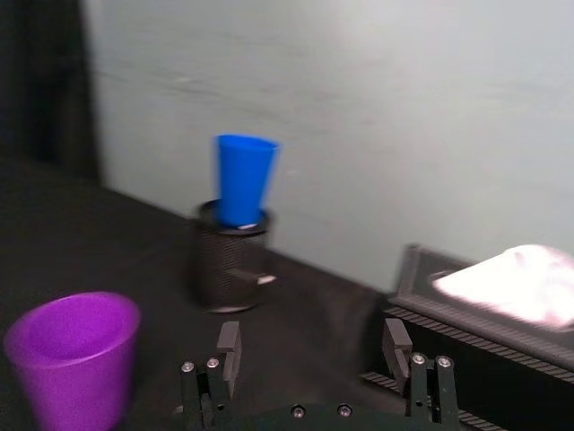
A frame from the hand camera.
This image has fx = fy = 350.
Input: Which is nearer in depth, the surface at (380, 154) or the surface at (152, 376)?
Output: the surface at (152, 376)
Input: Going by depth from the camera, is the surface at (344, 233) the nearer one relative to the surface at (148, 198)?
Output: yes
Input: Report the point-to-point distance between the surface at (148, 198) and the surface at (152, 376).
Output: 0.79 meters
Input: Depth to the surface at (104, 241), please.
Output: 0.47 meters
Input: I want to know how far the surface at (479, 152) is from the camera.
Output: 0.60 meters
